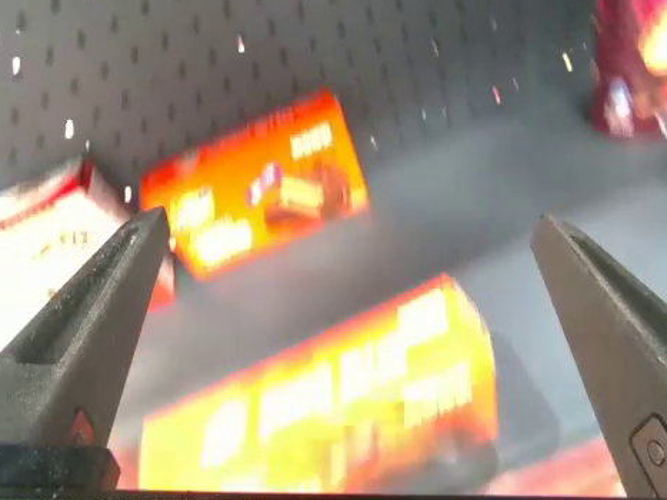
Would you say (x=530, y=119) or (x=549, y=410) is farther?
(x=530, y=119)

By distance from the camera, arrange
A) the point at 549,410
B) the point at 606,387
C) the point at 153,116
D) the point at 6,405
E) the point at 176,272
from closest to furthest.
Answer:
the point at 6,405 < the point at 606,387 < the point at 549,410 < the point at 153,116 < the point at 176,272

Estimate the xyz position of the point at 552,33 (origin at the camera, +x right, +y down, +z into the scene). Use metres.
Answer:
(0.194, -0.193, 0.423)

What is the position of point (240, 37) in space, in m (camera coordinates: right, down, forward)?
(-0.069, -0.158, 0.344)

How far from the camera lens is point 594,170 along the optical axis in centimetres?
39.3

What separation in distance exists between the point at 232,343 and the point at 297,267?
86mm

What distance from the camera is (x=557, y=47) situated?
1.424 feet

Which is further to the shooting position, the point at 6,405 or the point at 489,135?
the point at 489,135

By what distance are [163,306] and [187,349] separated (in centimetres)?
6.0

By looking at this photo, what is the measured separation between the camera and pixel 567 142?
0.419 metres

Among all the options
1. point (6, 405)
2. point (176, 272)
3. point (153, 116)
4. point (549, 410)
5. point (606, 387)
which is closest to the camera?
point (6, 405)

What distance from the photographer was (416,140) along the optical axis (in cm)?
45.9

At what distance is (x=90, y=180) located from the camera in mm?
354

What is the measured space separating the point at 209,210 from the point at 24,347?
319 mm

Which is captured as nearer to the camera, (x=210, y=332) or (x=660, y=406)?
(x=660, y=406)

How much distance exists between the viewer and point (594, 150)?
40.7cm

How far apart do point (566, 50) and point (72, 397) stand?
493mm

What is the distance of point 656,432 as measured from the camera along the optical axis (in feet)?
0.260

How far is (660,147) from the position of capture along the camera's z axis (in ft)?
1.290

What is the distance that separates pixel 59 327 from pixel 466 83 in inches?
16.76

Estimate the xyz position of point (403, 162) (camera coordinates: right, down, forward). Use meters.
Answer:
(0.067, -0.085, 0.458)

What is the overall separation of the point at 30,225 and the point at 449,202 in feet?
1.097

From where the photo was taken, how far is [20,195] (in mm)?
354
